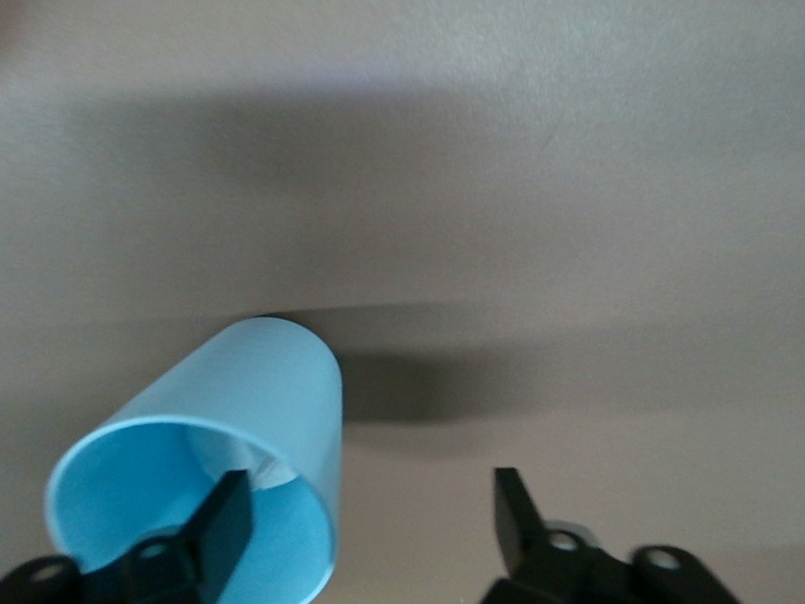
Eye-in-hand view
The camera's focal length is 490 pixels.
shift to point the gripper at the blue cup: left by 3.0 cm / up by 3.7 cm
